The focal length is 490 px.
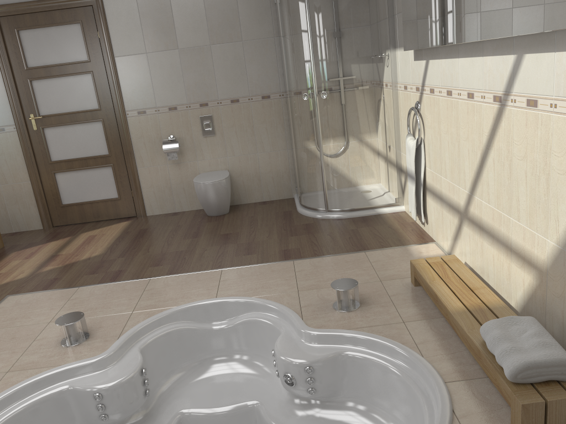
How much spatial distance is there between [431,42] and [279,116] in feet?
7.26

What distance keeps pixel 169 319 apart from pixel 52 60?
3.11m

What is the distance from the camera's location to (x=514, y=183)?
2186 mm

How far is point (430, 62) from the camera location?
10.1 feet

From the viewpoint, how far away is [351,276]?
3.05 meters

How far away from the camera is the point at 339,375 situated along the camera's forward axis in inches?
93.9

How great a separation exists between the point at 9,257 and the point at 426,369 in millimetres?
3711

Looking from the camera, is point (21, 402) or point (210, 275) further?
point (210, 275)

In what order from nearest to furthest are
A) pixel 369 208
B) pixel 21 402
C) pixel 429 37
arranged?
1. pixel 21 402
2. pixel 429 37
3. pixel 369 208

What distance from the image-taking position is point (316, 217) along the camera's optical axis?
429 centimetres

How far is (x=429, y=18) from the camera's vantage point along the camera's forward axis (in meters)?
2.78

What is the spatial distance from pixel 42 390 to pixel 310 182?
2.63 meters

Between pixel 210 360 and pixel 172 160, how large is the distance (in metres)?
2.50

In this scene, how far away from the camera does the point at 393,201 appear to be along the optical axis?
4.19 meters

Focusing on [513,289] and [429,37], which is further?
[429,37]

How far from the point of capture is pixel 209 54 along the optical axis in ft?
15.2

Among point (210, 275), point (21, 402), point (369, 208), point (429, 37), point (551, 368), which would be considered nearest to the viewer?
point (551, 368)

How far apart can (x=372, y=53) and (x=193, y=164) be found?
81.4 inches

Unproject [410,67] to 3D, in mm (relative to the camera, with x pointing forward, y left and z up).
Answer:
(3511, -916, 1035)

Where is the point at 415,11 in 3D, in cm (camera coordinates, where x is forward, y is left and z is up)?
(300, -81, 123)

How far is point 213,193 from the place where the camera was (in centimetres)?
450

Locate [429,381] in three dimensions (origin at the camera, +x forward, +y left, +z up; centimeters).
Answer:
(200, -60, -69)
